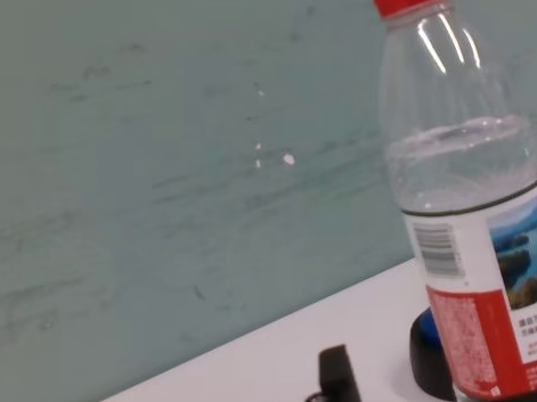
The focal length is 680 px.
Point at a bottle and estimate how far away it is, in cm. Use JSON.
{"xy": [469, 182], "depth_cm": 27.6}
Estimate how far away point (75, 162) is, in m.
0.50
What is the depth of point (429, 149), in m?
0.28
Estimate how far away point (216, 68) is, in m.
0.54
